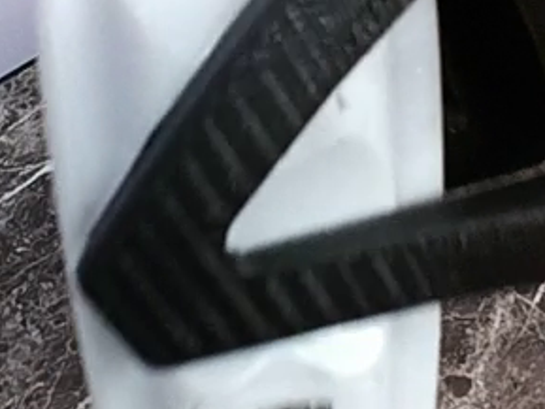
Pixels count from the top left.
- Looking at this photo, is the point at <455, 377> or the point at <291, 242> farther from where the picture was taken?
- the point at <455, 377>
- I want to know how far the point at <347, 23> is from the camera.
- 5.8cm
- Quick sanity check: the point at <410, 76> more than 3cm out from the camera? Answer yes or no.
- yes
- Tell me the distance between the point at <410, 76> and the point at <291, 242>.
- 2.4cm
